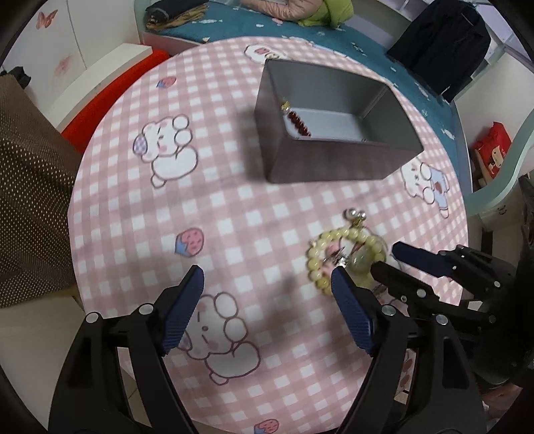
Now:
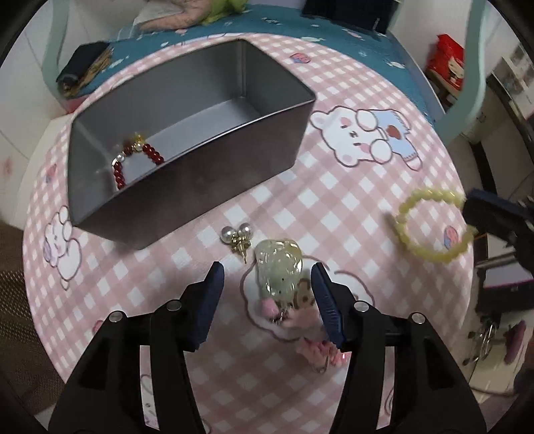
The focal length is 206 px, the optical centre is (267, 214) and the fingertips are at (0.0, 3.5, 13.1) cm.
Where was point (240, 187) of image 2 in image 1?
[353, 176]
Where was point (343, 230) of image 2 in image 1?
[400, 231]
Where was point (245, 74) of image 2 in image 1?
[373, 106]
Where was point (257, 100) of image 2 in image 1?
[369, 125]
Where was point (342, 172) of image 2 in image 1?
[406, 197]
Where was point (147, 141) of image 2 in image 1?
[291, 110]
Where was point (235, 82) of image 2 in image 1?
[363, 107]
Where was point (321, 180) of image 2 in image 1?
[395, 196]
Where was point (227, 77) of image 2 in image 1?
[358, 101]
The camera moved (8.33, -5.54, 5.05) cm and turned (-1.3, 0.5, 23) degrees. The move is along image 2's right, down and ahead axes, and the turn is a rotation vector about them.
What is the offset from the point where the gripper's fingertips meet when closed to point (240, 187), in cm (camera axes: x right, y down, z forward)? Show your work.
Match in image 1: (353, 176)
Lens distortion: too large to triangulate
Depth ≈ 13.6 cm
Right of the camera = (x - centre x) * depth / focal length = (240 - 267) * 13.6 / 206 = -1.8 cm
Down from the camera = (y - centre y) * depth / focal length = (187 - 214) * 13.6 / 206 = -1.8 cm
Offset = (right, down, depth) - fingertips = (-1.8, -1.8, 13.6) - (0.0, 3.5, 13.1) = (-1.8, -5.3, 0.5) cm
If I closed now, would that point be between the fingertips? no
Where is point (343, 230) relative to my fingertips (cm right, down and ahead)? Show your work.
Match in image 1: (400, 231)
Lens distortion: too large to triangulate
Depth ≈ 14.2 cm
Right of the camera ≈ 5.6 cm
Down from the camera ≈ 1.1 cm
Offset = (right, down, depth) - fingertips = (5.6, 1.1, 14.2) - (0.0, 3.5, 13.1) = (5.6, -2.4, 1.1) cm
If I closed now, would that point be between the fingertips? no
